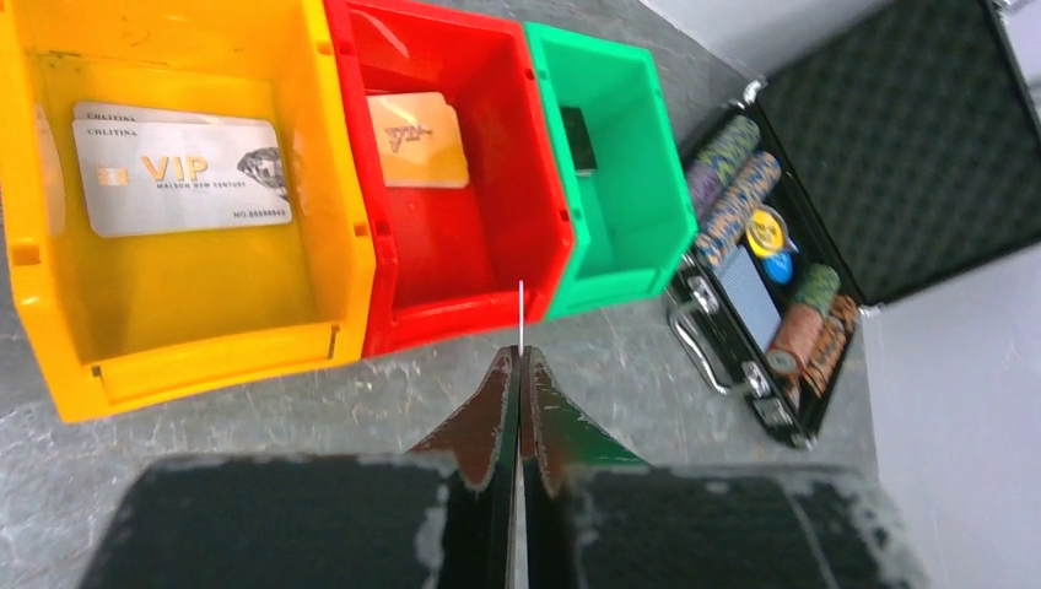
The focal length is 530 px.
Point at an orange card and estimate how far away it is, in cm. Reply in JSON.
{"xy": [416, 138], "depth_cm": 34.0}
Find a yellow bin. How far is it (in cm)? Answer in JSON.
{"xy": [184, 320], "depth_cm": 25.5}
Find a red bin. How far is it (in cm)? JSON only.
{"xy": [467, 307], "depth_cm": 29.9}
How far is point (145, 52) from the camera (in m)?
0.255
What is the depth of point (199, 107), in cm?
27.9
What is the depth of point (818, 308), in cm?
53.9
